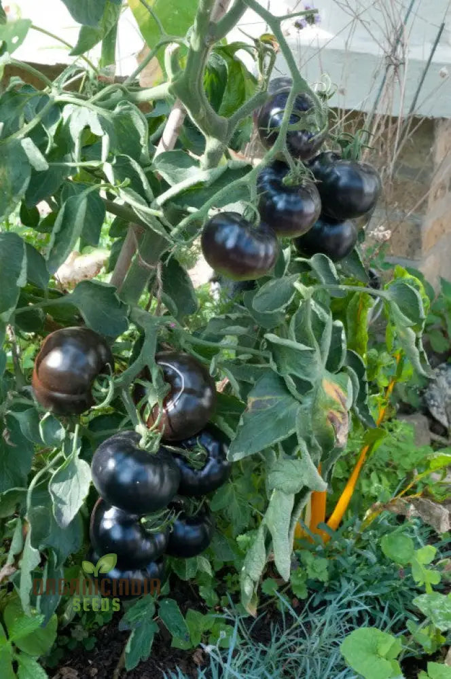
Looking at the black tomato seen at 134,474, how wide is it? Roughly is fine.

about 6 cm

